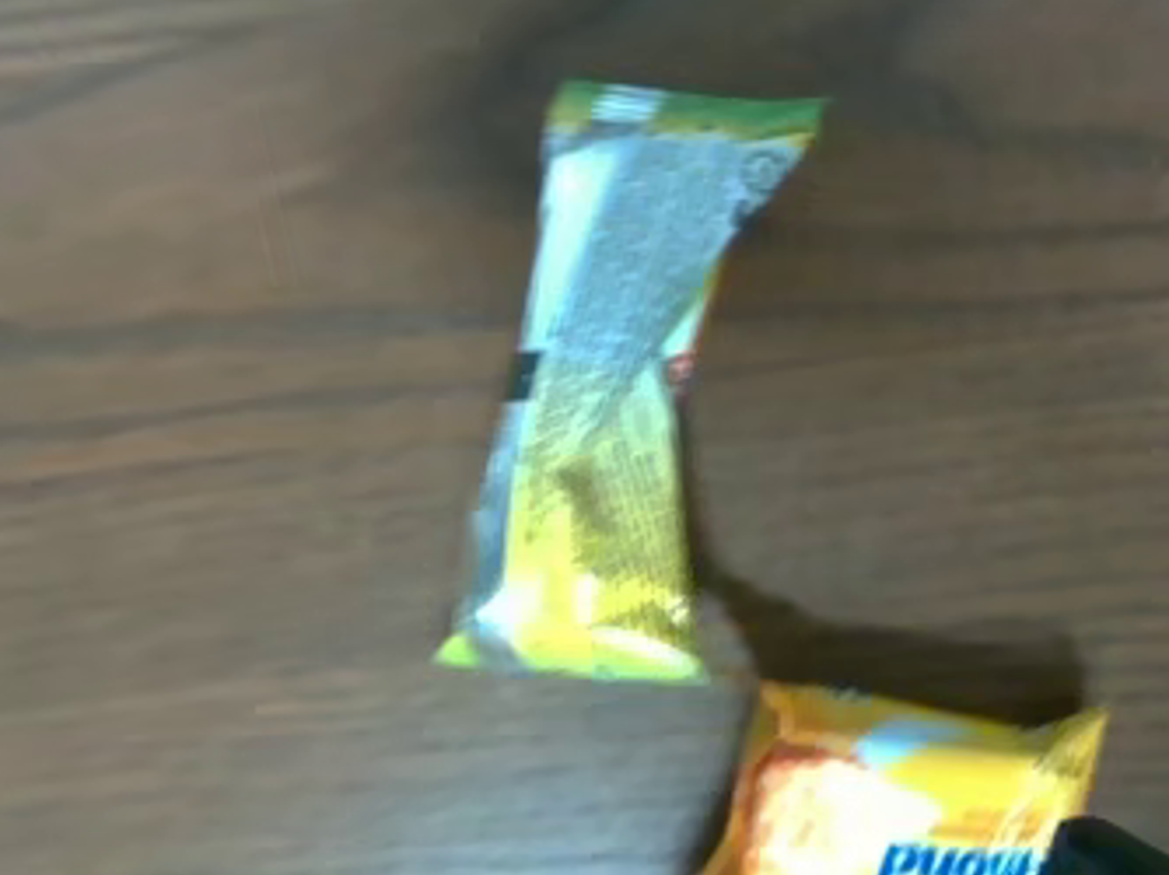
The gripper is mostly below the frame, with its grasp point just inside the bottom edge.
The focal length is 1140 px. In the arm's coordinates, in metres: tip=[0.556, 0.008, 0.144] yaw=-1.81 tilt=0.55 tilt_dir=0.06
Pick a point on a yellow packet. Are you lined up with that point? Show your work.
Yellow packet: at (904, 799)
Where the gripper would land: (607, 680)
Gap right in the picture ≈ 0.055 m
Gap up in the picture ≈ -0.016 m
Picture right, in the arm's axes = (cos(yaw), sin(yaw)) = (cos(-1.81), sin(-1.81)) = (-0.237, -0.972)
Picture up, in the arm's axes = (-sin(yaw), cos(yaw)) = (0.972, -0.237)
Move = gap right × picture right + gap up × picture up = 0.055 × (-0.237, -0.972) + (-0.016) × (0.972, -0.237) = (-0.029, -0.050) m
New position = tip + move = (0.556, 0.008) + (-0.029, -0.050) = (0.527, -0.042) m
Length of the move = √((-0.029)² + (-0.050)²) = 0.058 m
Lined up (within 0.02 m)? 0.058 ≥ 0.02, so no
